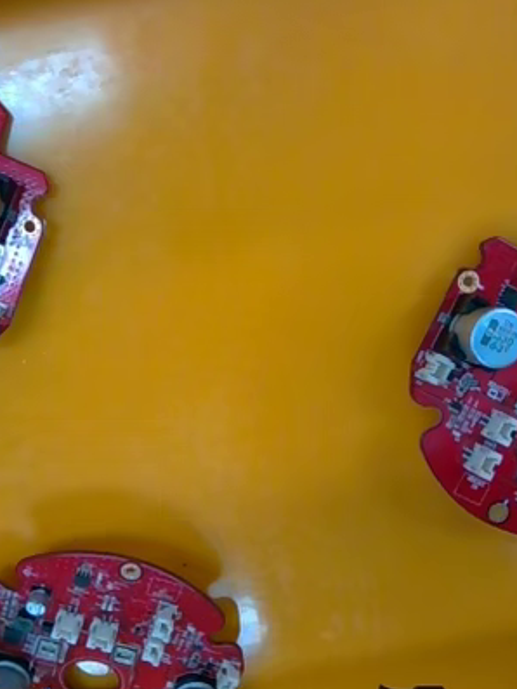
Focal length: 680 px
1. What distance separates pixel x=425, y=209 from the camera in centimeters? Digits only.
19.5
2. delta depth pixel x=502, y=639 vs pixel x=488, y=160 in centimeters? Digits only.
3.9
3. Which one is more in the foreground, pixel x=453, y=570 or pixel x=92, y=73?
pixel x=92, y=73
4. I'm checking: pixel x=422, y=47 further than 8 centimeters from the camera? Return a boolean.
True
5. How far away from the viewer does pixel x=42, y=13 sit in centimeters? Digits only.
17.5
